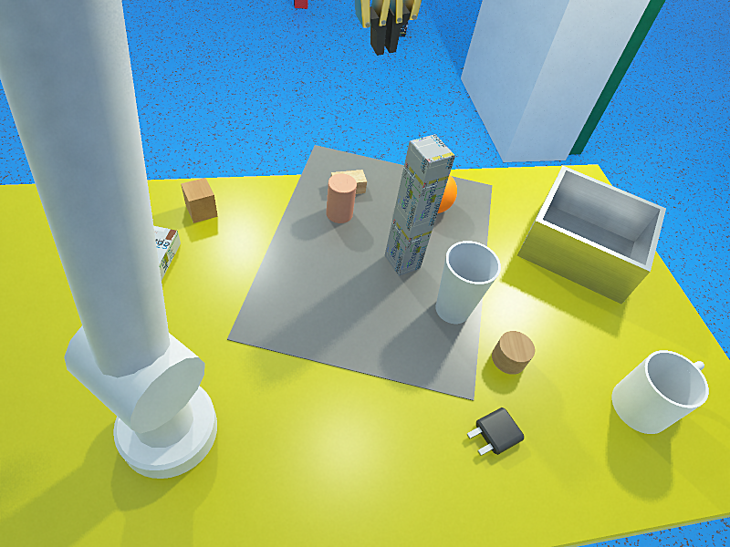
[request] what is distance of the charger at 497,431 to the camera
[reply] 601 mm
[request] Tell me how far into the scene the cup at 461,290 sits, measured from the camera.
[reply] 634 mm
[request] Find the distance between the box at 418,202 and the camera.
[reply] 629 mm
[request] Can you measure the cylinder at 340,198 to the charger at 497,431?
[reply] 385 mm
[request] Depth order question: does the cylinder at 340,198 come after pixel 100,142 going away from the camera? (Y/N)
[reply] Y
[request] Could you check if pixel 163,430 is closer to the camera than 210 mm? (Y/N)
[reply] N
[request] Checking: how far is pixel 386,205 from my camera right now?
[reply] 834 mm
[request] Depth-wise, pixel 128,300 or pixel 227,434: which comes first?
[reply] Pixel 128,300
